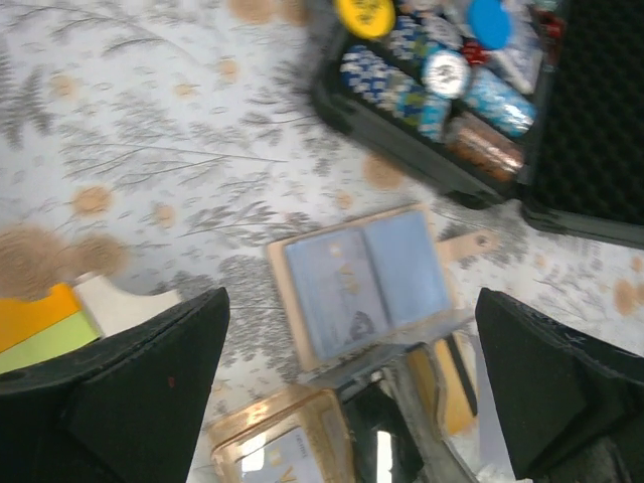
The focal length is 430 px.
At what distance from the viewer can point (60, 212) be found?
0.978 feet

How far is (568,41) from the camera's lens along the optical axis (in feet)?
1.48

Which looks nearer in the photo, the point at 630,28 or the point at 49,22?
the point at 49,22

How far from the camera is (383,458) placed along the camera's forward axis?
34.9cm

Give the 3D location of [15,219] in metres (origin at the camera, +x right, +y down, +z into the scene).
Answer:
(-0.192, -0.014, 0.288)

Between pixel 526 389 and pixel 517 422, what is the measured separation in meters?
0.01

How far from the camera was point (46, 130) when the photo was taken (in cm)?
30.3

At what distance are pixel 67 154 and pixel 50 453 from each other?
0.29 meters

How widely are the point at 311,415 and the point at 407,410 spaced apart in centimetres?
8.8

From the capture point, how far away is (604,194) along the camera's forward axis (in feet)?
1.28

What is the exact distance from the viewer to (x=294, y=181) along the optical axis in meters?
0.36

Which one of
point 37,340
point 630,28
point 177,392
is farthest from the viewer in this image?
point 630,28

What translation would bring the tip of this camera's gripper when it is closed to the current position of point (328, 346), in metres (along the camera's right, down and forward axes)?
(-0.006, 0.064, 0.200)

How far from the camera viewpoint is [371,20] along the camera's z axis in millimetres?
348

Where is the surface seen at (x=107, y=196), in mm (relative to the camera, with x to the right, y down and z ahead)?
(-146, -31, 310)

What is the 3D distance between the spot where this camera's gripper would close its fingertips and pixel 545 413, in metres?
0.07

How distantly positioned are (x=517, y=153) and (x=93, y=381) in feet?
1.25

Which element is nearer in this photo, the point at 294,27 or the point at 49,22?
the point at 49,22

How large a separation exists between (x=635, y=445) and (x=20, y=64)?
375 mm

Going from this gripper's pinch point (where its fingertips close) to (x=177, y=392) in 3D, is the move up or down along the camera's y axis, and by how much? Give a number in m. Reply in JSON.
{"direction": "down", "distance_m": 0.017}

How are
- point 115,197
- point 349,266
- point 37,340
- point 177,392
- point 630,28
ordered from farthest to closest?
1. point 630,28
2. point 349,266
3. point 115,197
4. point 37,340
5. point 177,392

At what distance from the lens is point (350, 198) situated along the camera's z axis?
0.38 meters

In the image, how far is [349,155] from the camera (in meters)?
0.39

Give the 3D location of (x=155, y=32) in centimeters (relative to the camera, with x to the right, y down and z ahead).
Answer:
(-12.5, -15.8, 34.0)

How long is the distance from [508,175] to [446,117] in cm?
7.8

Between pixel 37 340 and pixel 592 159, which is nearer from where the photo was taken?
pixel 37 340

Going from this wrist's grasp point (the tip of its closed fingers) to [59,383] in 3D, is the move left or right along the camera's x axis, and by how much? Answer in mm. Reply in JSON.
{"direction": "left", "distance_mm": 53}
